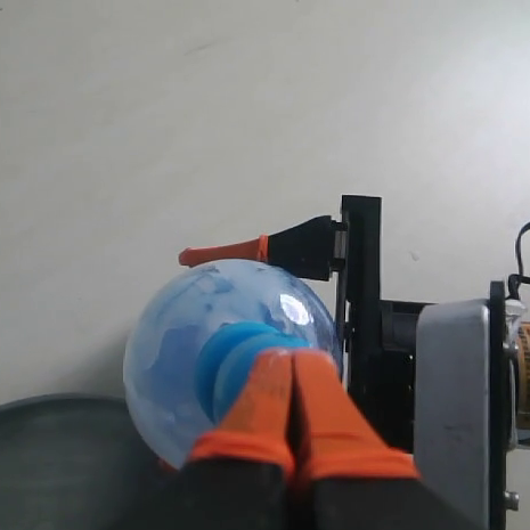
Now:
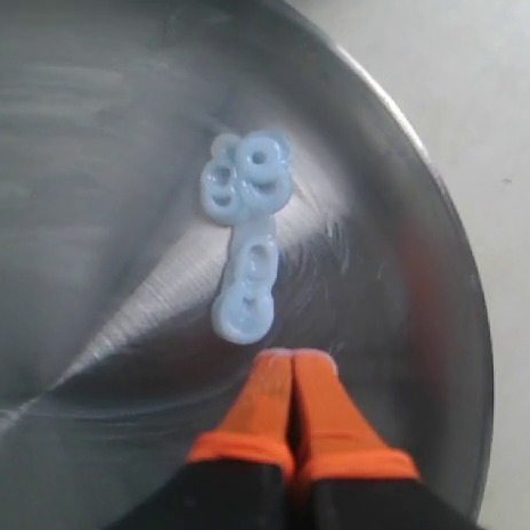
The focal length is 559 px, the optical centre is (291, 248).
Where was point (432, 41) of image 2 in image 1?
hidden
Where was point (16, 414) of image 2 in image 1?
out of view
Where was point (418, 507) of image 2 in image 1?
on the gripper
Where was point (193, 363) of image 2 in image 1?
out of view
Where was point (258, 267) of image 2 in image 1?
out of view
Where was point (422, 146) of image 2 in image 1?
hidden
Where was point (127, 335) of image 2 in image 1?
out of view
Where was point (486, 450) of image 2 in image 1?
out of view
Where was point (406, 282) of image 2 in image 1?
out of view
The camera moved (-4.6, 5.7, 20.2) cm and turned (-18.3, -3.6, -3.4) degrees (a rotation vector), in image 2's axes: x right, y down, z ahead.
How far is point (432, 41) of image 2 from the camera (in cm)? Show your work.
In image 1: hidden, so can't triangulate
Depth by eye ≈ 19.0 cm
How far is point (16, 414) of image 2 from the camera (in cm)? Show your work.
In image 1: out of view, so can't triangulate
Depth by eye ≈ 16.1 cm
